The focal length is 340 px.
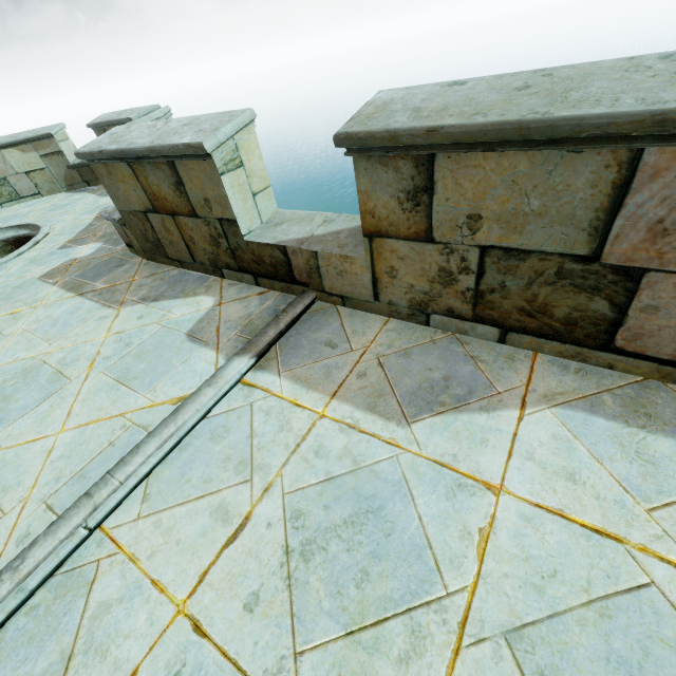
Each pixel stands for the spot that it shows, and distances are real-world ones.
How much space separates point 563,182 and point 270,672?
8.55 feet

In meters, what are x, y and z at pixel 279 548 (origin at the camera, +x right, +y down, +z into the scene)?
(-0.30, 1.09, 1.74)

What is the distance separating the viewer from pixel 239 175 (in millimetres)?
3164

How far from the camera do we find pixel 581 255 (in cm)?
187

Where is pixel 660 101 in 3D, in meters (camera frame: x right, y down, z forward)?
(1.31, -0.96, 1.37)

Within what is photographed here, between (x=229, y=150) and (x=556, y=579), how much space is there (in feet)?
12.0

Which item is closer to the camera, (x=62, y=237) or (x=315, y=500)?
(x=315, y=500)

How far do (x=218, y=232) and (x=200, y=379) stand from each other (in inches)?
64.5

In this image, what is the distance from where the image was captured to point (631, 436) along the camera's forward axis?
73.1 inches

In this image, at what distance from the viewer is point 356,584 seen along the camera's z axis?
5.16 ft

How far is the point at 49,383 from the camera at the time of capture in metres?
3.12

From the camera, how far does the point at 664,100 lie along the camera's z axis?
137cm

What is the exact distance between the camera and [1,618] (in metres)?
1.67

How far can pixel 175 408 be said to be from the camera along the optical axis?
8.16 feet

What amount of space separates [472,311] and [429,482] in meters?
1.26

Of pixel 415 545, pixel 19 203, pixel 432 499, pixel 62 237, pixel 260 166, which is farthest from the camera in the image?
pixel 19 203

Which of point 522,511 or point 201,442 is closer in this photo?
point 522,511

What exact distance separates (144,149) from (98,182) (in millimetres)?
8635

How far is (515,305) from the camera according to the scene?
2.27 m

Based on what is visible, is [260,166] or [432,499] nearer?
[432,499]

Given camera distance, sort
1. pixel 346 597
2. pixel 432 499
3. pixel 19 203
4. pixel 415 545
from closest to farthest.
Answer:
pixel 346 597
pixel 415 545
pixel 432 499
pixel 19 203

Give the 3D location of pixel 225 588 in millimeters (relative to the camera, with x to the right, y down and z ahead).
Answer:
(-549, 1224, 1649)

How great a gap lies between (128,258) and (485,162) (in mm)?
5161
